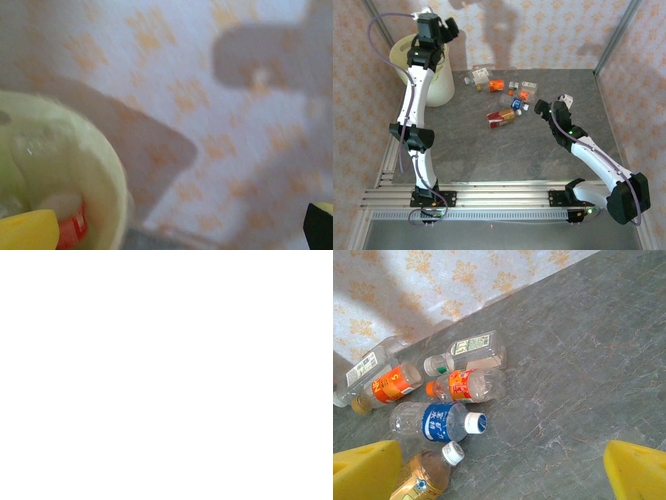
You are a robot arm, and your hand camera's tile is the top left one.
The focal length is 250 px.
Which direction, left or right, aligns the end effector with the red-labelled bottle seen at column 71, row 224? Left, as far as I can tell.
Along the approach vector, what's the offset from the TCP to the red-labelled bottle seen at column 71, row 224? The red-labelled bottle seen at column 71, row 224 is 16.7 centimetres ahead.
